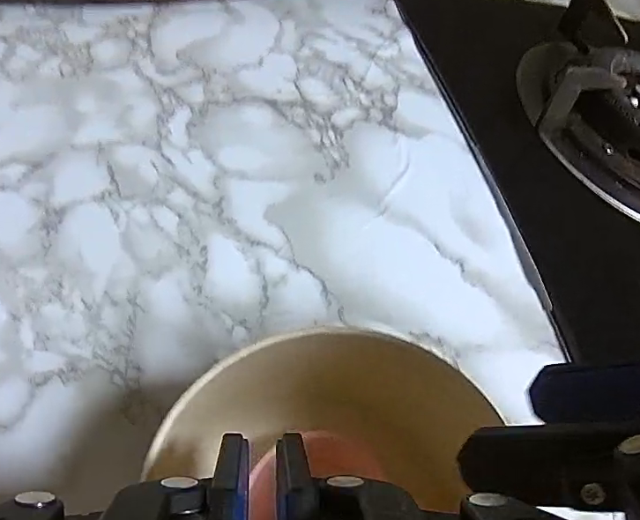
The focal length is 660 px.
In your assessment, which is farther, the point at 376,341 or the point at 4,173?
the point at 4,173

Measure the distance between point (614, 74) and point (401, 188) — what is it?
0.567ft

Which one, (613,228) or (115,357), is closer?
(115,357)

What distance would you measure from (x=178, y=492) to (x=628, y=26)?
0.641 meters

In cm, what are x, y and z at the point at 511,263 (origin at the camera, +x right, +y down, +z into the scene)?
(10.8, 0.1, 36.1)

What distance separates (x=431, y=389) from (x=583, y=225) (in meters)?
0.232

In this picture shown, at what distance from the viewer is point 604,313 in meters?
0.345

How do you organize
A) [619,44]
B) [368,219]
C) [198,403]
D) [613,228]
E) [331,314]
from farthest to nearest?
[619,44] → [613,228] → [368,219] → [331,314] → [198,403]

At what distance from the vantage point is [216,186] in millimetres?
350

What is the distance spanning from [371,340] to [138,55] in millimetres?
292

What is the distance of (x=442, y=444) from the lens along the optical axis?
19.8cm

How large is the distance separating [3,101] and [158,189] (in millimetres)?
122

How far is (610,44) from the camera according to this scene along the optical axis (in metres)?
0.464

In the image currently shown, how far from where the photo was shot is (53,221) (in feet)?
1.033

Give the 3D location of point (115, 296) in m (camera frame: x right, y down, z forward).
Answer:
(-0.095, 0.017, 0.298)

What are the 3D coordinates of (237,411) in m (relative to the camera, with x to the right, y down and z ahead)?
(-0.024, 0.045, 0.193)

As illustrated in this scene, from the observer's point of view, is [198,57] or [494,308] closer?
[494,308]

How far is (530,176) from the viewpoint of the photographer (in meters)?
0.400

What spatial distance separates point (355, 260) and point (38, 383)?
167 millimetres

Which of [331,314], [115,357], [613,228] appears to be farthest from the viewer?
[613,228]

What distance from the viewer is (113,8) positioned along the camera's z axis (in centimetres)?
43.3

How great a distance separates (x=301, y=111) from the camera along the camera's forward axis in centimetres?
40.0

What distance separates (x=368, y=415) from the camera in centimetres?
20.8
